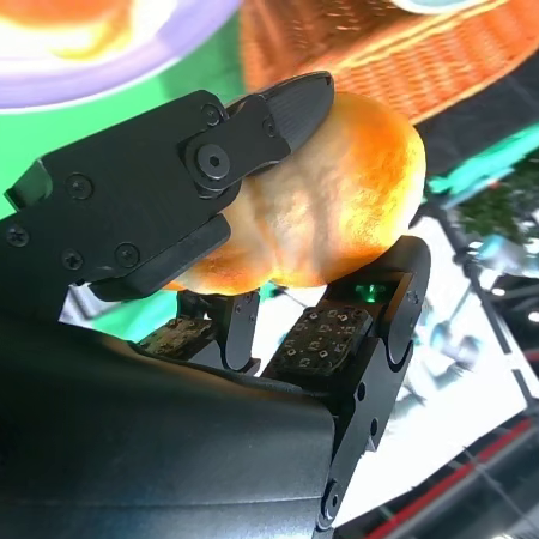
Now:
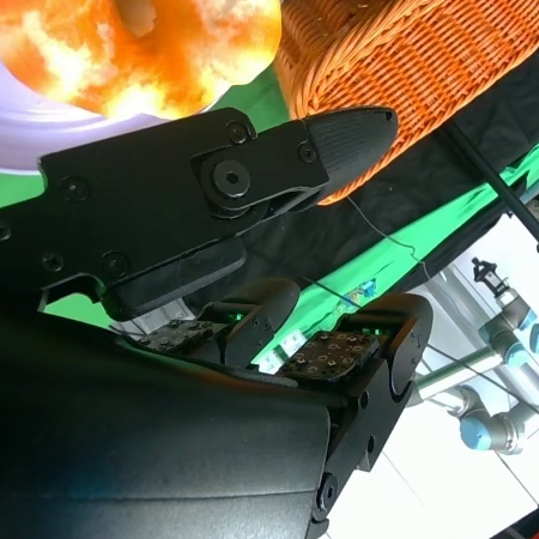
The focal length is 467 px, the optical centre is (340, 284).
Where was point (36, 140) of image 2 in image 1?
out of view
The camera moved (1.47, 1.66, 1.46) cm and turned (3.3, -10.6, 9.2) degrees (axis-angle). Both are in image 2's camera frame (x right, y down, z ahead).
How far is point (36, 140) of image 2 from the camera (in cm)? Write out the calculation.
Match in image 1: out of view, so can't triangulate
Depth ≈ 23.4 cm
